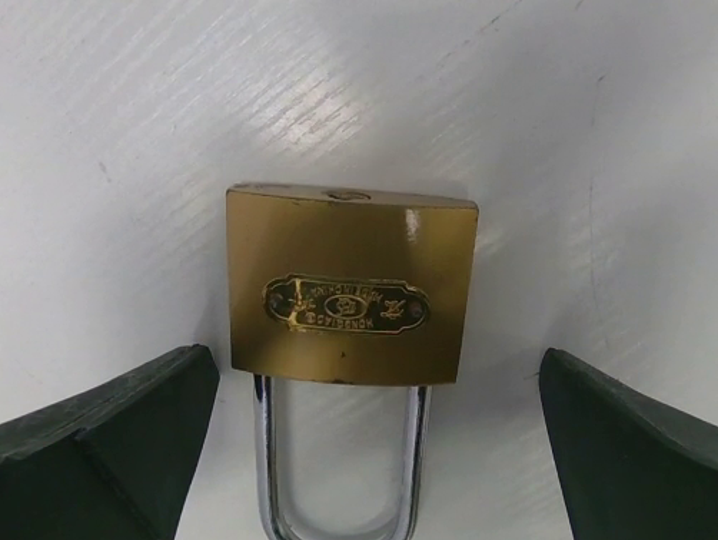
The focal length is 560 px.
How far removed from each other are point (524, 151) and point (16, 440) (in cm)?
11.4

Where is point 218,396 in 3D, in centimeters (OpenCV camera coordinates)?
(-4.0, 3.6, 15.9)

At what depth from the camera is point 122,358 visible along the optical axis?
0.515ft

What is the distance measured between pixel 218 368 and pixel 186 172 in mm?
54

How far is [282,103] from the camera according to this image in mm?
132

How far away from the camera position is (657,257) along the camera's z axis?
0.136m

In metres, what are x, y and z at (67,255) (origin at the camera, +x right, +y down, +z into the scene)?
(-0.075, -0.004, 0.148)

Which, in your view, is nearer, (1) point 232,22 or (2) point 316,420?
(1) point 232,22

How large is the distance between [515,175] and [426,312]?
0.039 meters

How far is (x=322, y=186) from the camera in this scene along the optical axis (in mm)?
137

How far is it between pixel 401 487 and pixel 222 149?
4.21 inches

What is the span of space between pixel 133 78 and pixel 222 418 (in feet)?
0.301

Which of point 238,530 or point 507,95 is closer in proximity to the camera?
point 507,95

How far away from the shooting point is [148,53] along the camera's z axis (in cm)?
13.0

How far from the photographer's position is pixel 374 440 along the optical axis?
15.9 cm

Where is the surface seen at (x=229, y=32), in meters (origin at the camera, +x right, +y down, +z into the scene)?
(-0.029, -0.053, 0.128)

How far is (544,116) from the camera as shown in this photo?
128 millimetres

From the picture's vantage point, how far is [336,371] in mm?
134

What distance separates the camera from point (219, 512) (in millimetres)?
172

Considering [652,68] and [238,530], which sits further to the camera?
[238,530]

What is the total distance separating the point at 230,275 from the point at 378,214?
3.8 cm
